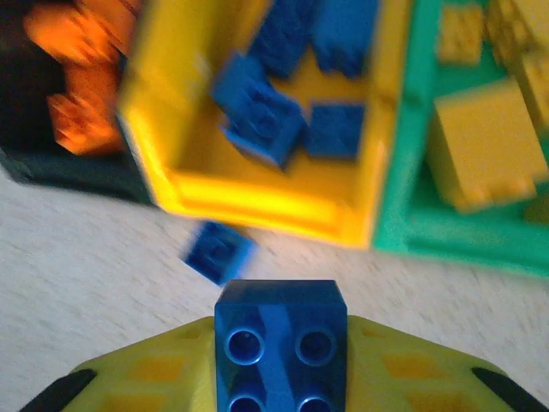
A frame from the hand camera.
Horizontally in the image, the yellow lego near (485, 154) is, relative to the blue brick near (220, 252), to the right.
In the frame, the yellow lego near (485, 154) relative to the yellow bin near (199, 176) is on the right.
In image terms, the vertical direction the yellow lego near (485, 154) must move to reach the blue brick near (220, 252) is down.
